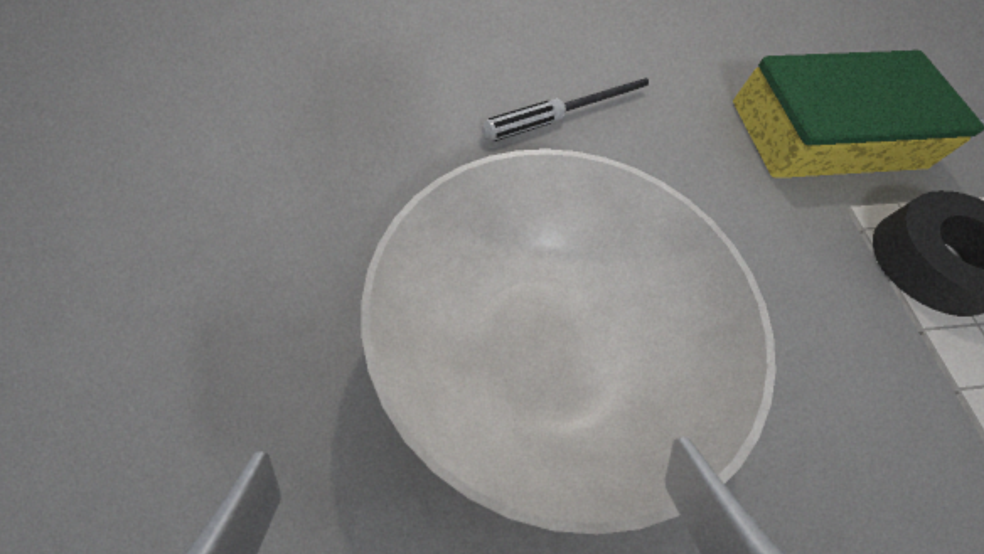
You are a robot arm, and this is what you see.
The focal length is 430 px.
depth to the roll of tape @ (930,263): 20.8 centimetres.
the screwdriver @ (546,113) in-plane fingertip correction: 5.0 centimetres to the right, 7.3 centimetres up.
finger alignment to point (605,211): 6.8 centimetres to the right, 3.3 centimetres up.
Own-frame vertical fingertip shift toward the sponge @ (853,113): Up.
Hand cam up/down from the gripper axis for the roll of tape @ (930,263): Up.
